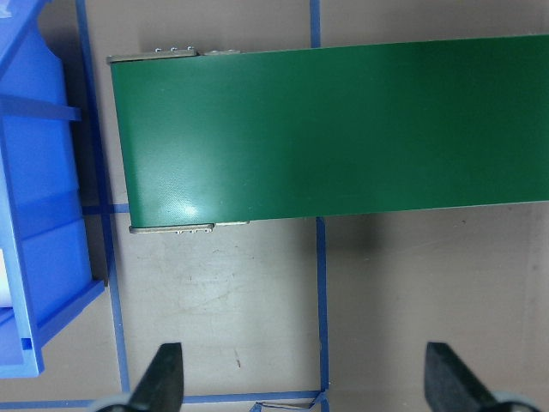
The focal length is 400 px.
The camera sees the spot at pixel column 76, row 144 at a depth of 430 mm.
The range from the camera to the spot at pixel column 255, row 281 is 457 mm.
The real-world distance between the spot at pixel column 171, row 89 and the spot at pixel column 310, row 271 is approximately 243 mm.
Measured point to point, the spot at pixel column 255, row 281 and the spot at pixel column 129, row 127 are 214 mm apart.
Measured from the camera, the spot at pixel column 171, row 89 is 354 mm away.
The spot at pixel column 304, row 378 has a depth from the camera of 477 mm.
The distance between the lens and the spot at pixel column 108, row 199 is 440 mm.
